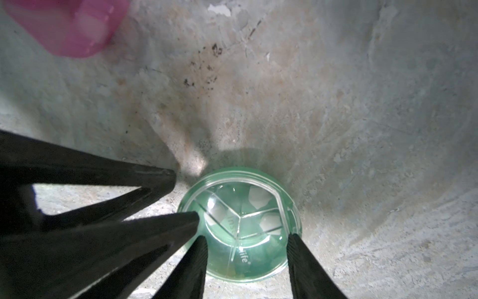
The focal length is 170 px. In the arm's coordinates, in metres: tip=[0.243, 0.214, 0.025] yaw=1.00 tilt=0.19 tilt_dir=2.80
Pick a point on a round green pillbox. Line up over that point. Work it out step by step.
Round green pillbox: pixel (240, 207)
Spot straight below the gripper: (243, 222)
Error right in the picture ≈ -0.002 m
Error up in the picture ≈ 0.011 m
Picture right, in the arm's axes = (cos(yaw), sin(yaw)) = (cos(1.00), sin(1.00)) = (0.540, 0.841)
Picture up, in the arm's axes = (-sin(yaw), cos(yaw)) = (-0.841, 0.540)
Move = error right · picture right + error up · picture up = -0.002 · (0.540, 0.841) + 0.011 · (-0.841, 0.540) = (-0.010, 0.004) m
New position = tip + move = (0.243, 0.214) + (-0.010, 0.004) = (0.233, 0.218) m
Distance to move = √((-0.010)² + 0.004²) = 0.011 m
Lined up before moving (within 0.02 m)? 0.011 < 0.02, so yes
